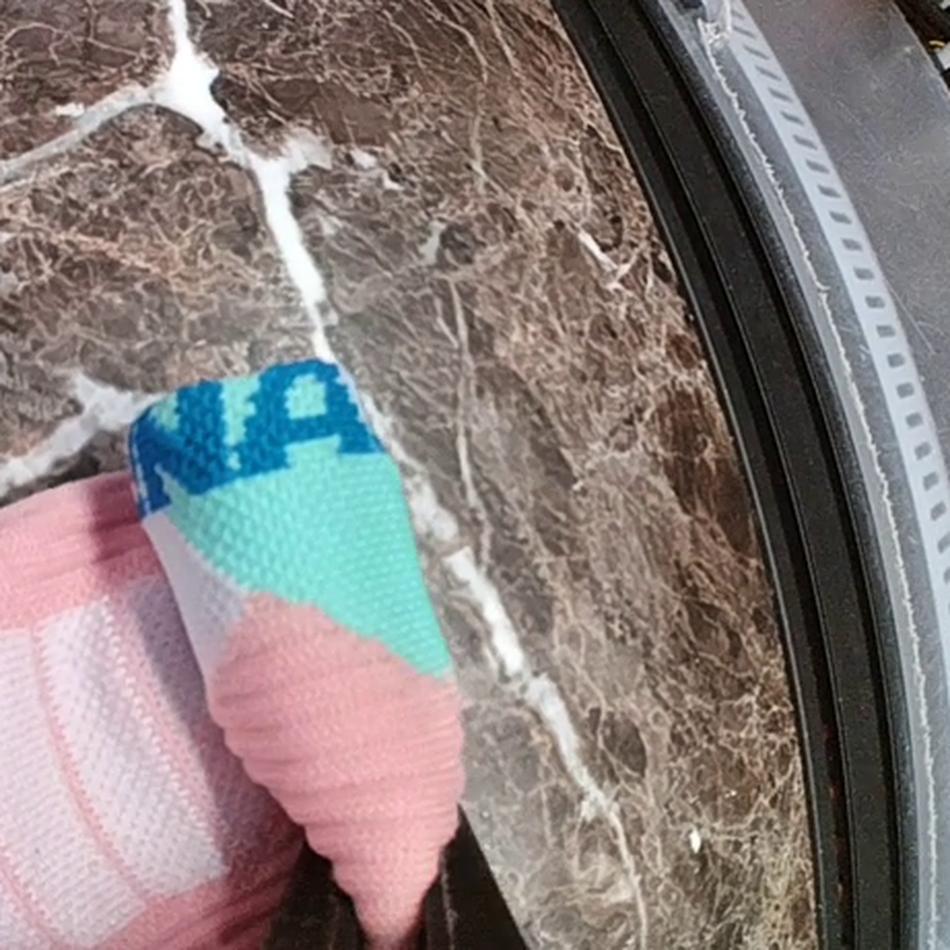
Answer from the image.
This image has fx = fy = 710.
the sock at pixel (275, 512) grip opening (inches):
1
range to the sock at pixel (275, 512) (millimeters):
73
